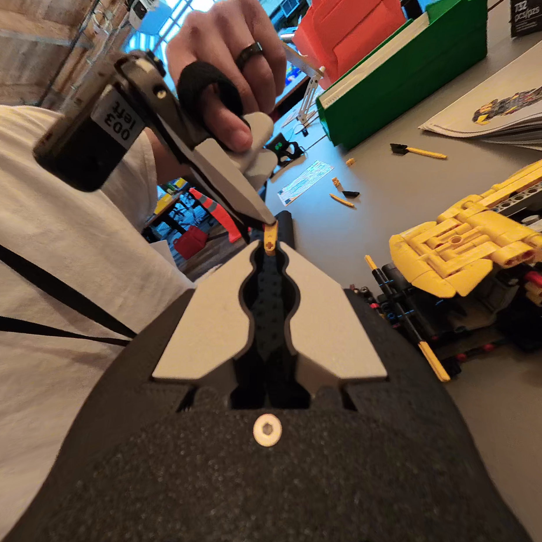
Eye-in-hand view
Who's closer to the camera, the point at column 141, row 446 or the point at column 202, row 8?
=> The point at column 141, row 446
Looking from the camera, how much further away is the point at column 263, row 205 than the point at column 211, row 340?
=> 3.0in
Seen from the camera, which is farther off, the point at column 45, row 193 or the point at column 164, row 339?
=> The point at column 45, row 193
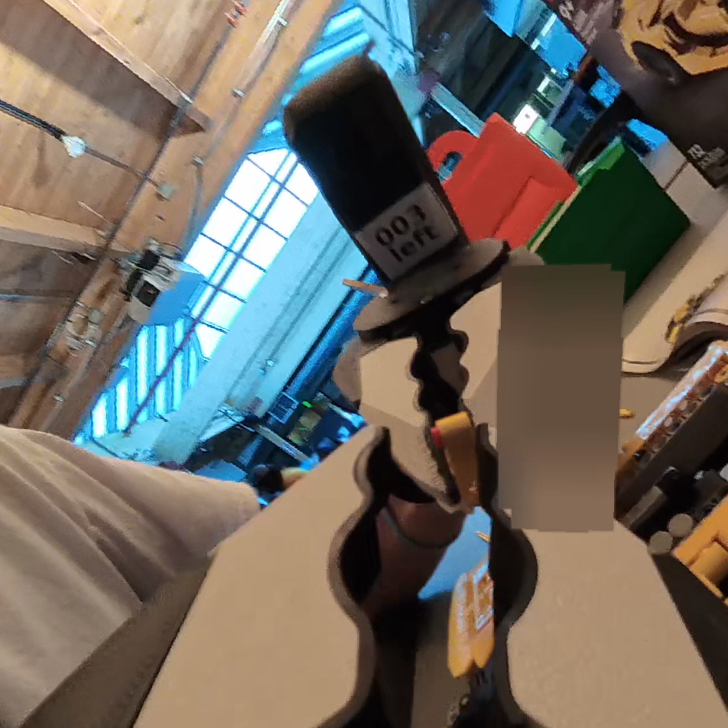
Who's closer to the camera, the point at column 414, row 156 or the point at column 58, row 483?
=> The point at column 414, row 156
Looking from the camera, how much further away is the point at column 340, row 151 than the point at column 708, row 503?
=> 3.5in
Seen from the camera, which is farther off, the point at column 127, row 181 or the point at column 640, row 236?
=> The point at column 127, row 181
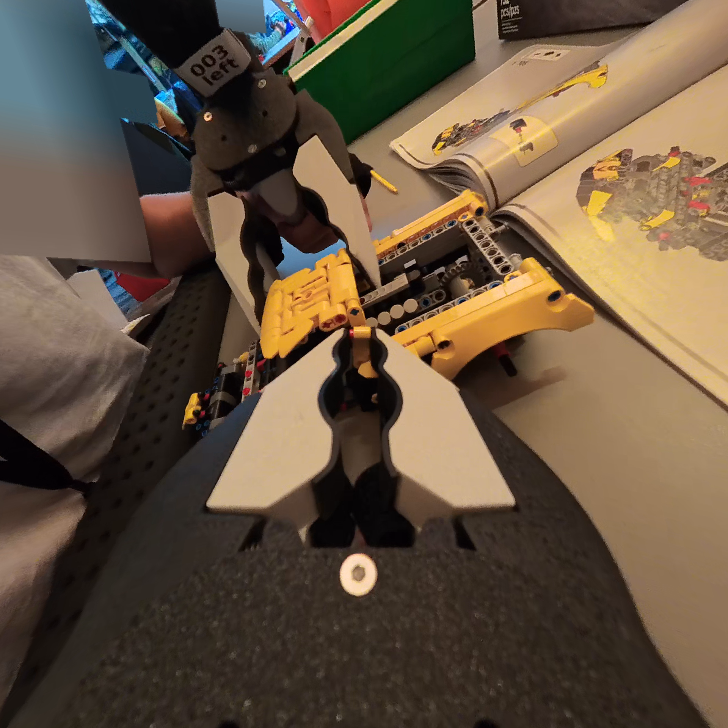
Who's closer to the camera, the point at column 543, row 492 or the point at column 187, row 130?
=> The point at column 543, row 492
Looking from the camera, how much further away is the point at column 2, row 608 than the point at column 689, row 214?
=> 1.4in
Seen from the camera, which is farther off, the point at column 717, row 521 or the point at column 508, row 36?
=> The point at column 508, row 36
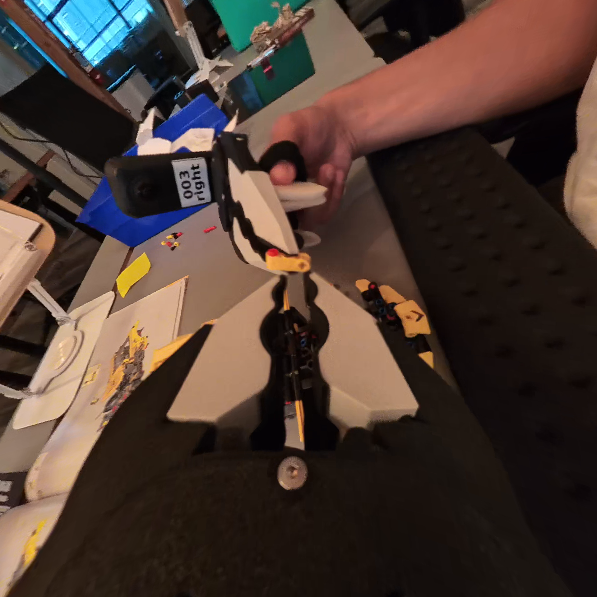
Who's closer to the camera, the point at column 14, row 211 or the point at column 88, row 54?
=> The point at column 14, row 211
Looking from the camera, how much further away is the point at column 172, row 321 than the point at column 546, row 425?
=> 8.7in
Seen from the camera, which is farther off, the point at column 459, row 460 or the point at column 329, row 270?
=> The point at column 329, row 270
